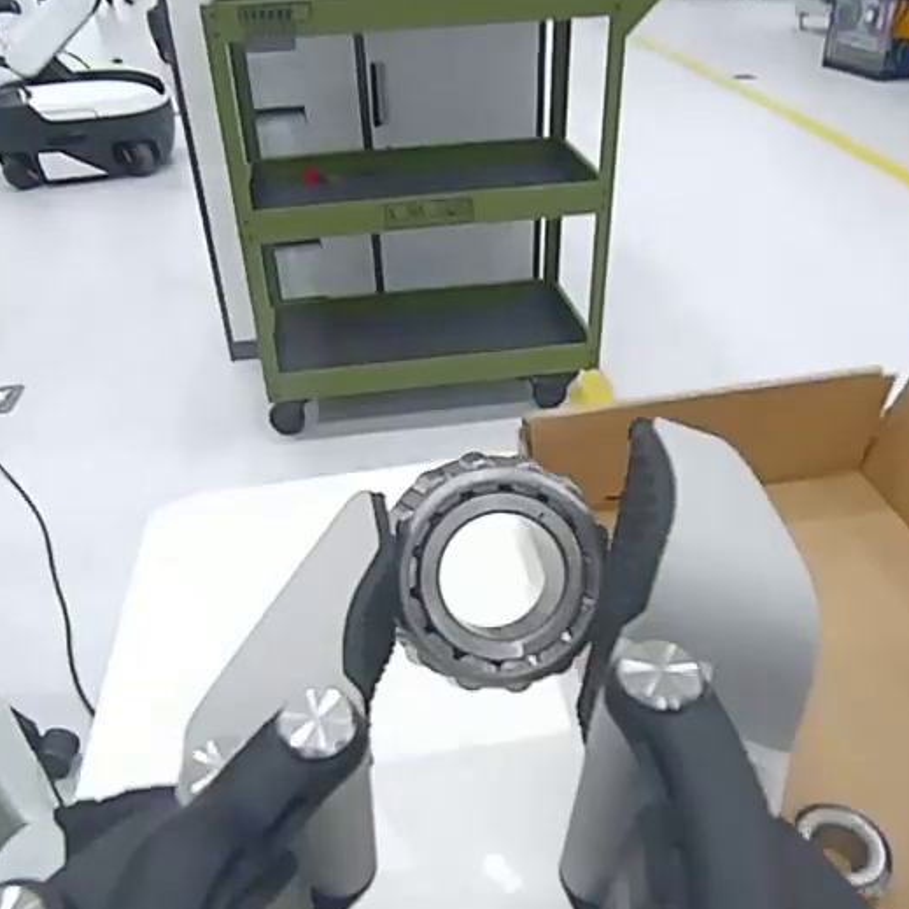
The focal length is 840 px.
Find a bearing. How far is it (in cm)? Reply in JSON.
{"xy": [487, 654], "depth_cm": 12.2}
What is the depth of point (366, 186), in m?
1.461
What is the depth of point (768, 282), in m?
1.961
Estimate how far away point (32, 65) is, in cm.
293.9
